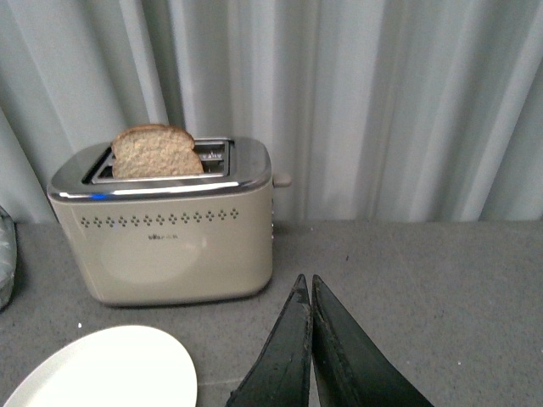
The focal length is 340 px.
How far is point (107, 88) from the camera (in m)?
0.506
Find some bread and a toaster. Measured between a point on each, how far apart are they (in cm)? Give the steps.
Bread: at (148, 150), depth ~ 38.1 cm
Toaster: at (165, 239), depth ~ 37.7 cm
Gap across the image ~ 10.2 cm
Depth gap = 38.1 - 37.7 = 0.4 cm
Total distance = sqrt(gap across the image**2 + depth gap**2) = sqrt(10.2**2 + 0.4**2) = 10.2 cm
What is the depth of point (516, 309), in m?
0.443
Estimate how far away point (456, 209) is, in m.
0.643
